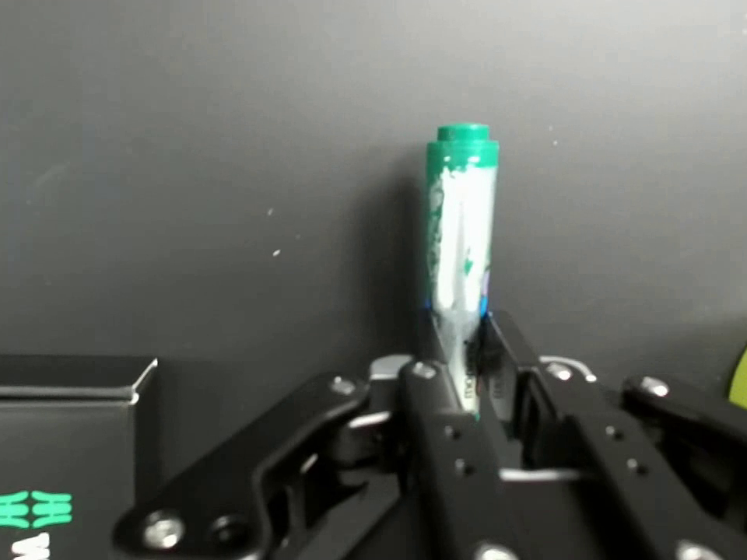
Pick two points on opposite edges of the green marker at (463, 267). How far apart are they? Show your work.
True size ≈ 1.8 cm
Edges: (424, 265), (490, 269)
Apparent size = √((490 − 424)² + (269 − 265)²) = 66 px
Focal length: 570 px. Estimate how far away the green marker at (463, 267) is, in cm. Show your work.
Distance = focal length × true size ÷ apparent size = 570 × 1.8 ÷ 66 = 15.5 cm
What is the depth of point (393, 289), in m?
0.19
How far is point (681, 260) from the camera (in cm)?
20.5
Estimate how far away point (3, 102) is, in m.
0.16
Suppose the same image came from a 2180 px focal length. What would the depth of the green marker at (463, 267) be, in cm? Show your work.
Distance = focal length × true size ÷ apparent size = 2180 × 1.8 ÷ 66 = 59.5 cm
